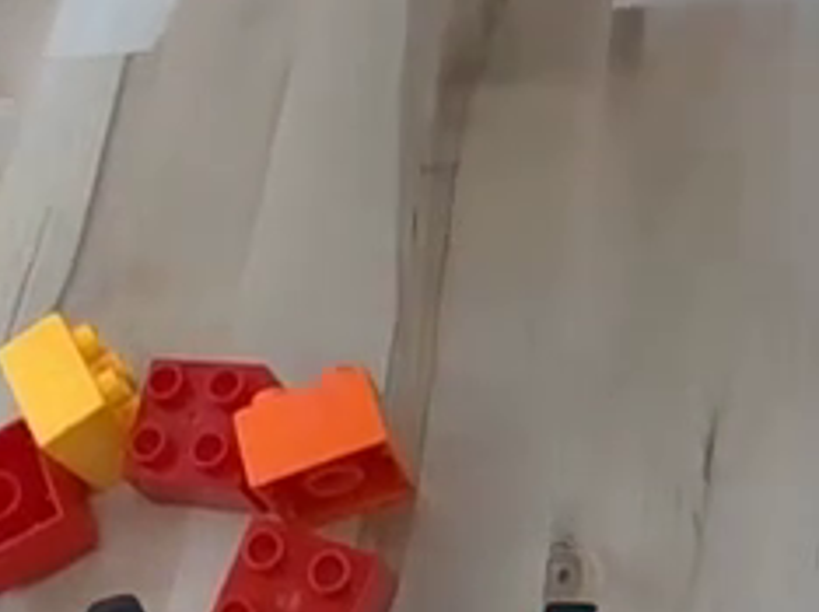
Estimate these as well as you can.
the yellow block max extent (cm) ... 4.3
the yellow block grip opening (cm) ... 2.8
